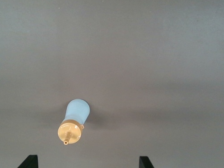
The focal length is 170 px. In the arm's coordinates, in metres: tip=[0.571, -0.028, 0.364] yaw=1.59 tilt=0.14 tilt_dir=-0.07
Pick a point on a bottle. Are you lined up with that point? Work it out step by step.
Bottle: pixel (74, 123)
Where the gripper would land: (98, 86)
Error right in the picture ≈ -0.051 m
Error up in the picture ≈ -0.056 m
Picture right, in the arm's axes = (cos(yaw), sin(yaw)) = (cos(1.59), sin(1.59)) = (-0.019, 1.000)
Picture up, in the arm's axes = (-sin(yaw), cos(yaw)) = (-1.000, -0.019)
Move = error right × picture right + error up × picture up = -0.051 × (-0.019, 1.000) + (-0.056) × (-1.000, -0.019) = (0.057, -0.050) m
Goal = tip + move = (0.571, -0.028) + (0.057, -0.050) = (0.628, -0.078) m
Distance to move = √(0.057² + (-0.050)²) = 0.076 m
Lined up (within 0.02 m)? 0.076 ≥ 0.02, so no
